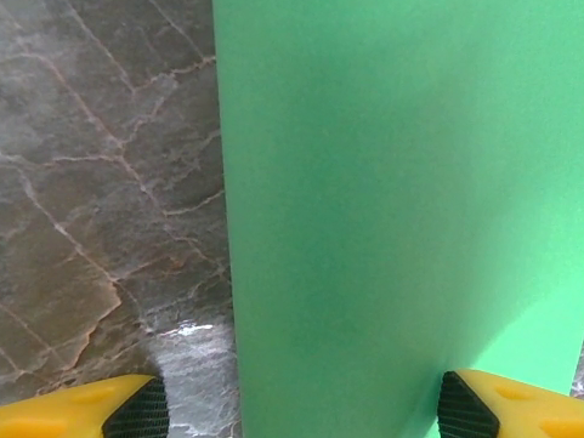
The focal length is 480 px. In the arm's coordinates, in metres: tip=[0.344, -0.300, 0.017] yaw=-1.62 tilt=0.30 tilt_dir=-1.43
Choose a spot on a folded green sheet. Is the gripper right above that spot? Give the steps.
Folded green sheet: pixel (421, 163)
Where the gripper would land: (296, 382)
Gap right in the picture ≈ 0.023 m
Gap up in the picture ≈ 0.043 m
Picture right, in the arm's axes = (cos(yaw), sin(yaw)) = (cos(-1.62), sin(-1.62)) = (-0.049, -0.999)
Picture up, in the arm's axes = (-sin(yaw), cos(yaw)) = (0.999, -0.049)
Move = gap right × picture right + gap up × picture up = 0.023 × (-0.049, -0.999) + 0.043 × (0.999, -0.049) = (0.042, -0.025) m
New position = tip + move = (0.344, -0.300) + (0.042, -0.025) = (0.386, -0.325) m
Distance to move = √(0.042² + (-0.025)²) = 0.049 m
Lined up (within 0.02 m)? 0.049 ≥ 0.02, so no
